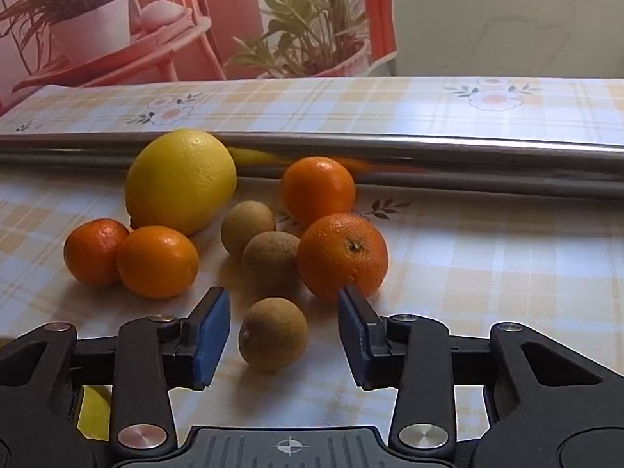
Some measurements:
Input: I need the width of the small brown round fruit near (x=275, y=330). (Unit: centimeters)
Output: Around 2.6 centimeters.
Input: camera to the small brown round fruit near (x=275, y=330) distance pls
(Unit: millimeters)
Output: Around 169 millimeters.
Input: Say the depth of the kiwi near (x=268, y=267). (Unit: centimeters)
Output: Around 20.5 centimeters.
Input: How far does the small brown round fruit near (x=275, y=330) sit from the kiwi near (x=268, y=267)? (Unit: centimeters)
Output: Around 4.0 centimeters.
